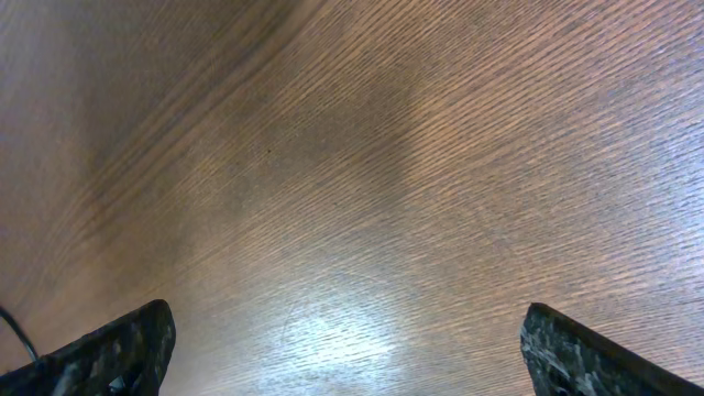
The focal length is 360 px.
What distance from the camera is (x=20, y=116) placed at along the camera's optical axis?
1.032 feet

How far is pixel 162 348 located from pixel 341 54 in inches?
5.75

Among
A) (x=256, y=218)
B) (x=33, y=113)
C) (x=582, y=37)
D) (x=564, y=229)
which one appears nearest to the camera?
(x=582, y=37)

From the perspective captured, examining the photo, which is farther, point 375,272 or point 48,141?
point 48,141

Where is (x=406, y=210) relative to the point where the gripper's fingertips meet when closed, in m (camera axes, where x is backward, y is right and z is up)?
(-0.093, 0.030, 0.027)

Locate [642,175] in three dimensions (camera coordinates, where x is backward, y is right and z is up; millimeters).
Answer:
(-140, 117, 8)

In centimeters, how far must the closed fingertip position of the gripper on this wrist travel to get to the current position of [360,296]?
12.5

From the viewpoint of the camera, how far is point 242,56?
0.659ft

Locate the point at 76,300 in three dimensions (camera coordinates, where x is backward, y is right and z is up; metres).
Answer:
(-0.374, -0.289, -0.111)

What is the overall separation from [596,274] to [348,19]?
0.164 meters

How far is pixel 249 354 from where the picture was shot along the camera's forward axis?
279mm

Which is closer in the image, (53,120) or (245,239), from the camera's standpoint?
(245,239)

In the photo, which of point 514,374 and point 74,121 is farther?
point 74,121

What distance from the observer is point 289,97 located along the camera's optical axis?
0.643 ft

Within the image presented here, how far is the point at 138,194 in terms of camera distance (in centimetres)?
27.7

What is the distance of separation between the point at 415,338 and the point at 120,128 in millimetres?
254

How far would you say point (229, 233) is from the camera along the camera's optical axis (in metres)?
0.247

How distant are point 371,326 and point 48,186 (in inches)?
12.85

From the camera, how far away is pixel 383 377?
0.750 feet

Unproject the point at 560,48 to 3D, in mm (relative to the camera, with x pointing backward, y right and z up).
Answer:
(-139, 83, 58)

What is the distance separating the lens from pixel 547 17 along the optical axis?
5.44 inches

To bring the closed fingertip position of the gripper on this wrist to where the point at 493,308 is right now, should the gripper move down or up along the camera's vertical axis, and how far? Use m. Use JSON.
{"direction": "down", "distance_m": 0.023}

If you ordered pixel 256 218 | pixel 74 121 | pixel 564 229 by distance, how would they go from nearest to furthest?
pixel 564 229 < pixel 256 218 < pixel 74 121

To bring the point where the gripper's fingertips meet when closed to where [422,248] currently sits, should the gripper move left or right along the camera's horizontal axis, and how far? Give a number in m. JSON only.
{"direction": "right", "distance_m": 0.039}

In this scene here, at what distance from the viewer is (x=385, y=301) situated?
21.0 cm

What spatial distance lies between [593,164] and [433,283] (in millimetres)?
94

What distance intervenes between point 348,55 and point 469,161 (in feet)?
0.255
